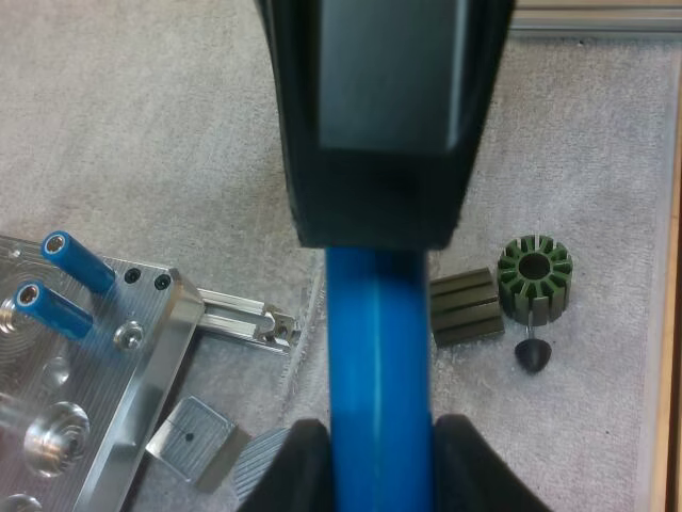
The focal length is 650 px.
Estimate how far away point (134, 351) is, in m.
0.374
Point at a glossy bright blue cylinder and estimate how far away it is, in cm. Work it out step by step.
Position in the image: (53, 309)
Edges: (17, 289), (90, 329)
Size in pixels = sqrt((90 - 17)^2 + (329 - 289)^2) = 83 px
Actual size: about 4.8 cm
Distance = focal length * actual size / size in pixels = 650 * 4.8 / 83 = 37.6 cm
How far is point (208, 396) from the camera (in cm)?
41.4
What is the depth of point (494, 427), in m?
0.365
